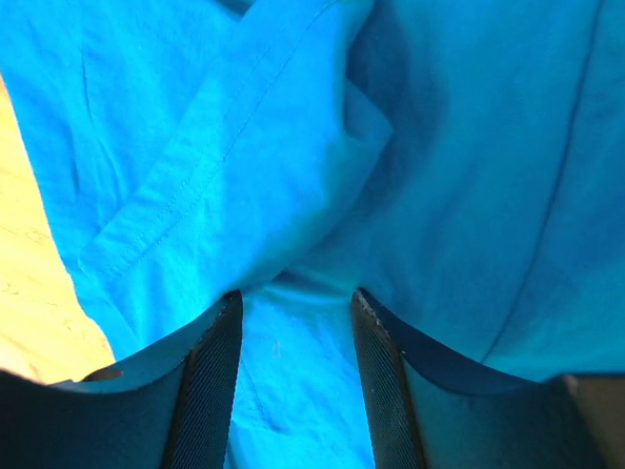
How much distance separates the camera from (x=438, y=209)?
12.4 centimetres

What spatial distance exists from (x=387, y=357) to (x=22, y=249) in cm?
26.4

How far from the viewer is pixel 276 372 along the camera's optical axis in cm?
17.5

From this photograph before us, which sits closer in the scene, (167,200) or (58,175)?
(167,200)

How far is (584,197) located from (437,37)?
0.187ft

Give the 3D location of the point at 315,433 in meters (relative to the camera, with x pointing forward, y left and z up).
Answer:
(0.184, -0.001, -0.091)

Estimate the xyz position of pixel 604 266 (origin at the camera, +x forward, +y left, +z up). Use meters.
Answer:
(0.111, -0.079, -0.009)

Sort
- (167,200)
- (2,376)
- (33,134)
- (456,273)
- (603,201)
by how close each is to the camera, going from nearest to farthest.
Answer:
(2,376) < (603,201) < (456,273) < (167,200) < (33,134)

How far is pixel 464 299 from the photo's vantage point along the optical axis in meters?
0.130

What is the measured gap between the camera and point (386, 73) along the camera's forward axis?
0.380ft

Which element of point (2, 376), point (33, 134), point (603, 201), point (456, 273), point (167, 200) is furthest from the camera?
point (33, 134)

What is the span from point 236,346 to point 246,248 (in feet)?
0.109

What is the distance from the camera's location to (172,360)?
3.12 inches

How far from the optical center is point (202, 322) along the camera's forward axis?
105 mm

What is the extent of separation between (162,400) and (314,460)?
0.162 m

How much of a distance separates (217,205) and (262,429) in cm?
12.0

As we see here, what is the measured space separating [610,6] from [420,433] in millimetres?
100

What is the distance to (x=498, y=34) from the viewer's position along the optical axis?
0.102m

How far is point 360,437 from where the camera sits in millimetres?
177

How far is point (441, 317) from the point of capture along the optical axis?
0.135m

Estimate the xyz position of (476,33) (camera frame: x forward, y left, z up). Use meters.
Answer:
(0.103, -0.041, 0.051)

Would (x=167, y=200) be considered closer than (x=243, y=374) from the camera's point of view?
Yes

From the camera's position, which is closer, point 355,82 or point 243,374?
point 355,82
